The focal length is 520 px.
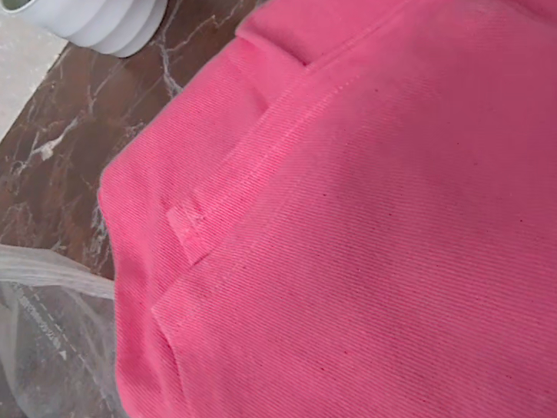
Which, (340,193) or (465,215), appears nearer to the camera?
(465,215)

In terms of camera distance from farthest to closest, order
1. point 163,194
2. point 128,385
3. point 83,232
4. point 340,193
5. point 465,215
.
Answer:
point 83,232
point 163,194
point 128,385
point 340,193
point 465,215

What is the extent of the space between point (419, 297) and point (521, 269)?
33mm

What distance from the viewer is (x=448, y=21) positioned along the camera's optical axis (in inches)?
8.62

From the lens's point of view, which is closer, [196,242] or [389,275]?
[389,275]

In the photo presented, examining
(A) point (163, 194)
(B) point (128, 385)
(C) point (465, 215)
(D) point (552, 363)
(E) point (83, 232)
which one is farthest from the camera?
(E) point (83, 232)

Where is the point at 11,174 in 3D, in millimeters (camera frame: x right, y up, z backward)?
(-317, 38, -574)

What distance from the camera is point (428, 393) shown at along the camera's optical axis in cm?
18.4

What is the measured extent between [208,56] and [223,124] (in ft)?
0.565

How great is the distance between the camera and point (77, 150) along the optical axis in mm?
508

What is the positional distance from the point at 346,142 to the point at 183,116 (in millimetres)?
123

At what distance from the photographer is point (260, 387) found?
216 mm

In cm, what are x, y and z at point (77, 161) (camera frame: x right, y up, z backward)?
(-20.6, 4.5, -50.3)

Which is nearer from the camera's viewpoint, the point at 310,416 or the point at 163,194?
the point at 310,416

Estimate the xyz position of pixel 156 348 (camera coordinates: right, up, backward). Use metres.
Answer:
(-0.063, -0.066, -0.257)

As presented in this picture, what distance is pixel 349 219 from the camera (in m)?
0.209

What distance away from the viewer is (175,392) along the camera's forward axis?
244mm

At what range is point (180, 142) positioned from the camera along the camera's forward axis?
0.976 ft

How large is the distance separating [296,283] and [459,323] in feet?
0.206

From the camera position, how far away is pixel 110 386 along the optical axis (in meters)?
0.393

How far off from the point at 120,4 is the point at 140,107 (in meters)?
0.087

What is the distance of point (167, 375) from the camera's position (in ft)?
0.812

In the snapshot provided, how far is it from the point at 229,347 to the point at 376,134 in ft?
0.345
